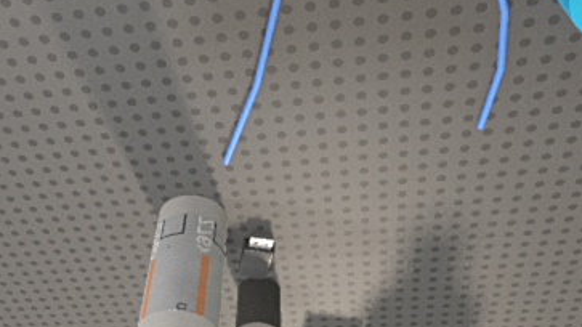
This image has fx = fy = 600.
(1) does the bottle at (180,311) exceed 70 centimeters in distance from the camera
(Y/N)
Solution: N
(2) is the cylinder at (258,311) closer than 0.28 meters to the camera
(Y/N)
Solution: N
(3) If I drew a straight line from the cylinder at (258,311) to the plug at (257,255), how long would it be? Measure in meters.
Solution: 0.040 meters
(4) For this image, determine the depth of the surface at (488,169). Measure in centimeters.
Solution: 34.5 centimeters
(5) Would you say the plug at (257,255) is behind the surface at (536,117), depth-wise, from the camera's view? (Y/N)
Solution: Y
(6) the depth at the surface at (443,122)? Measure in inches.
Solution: 12.6 inches
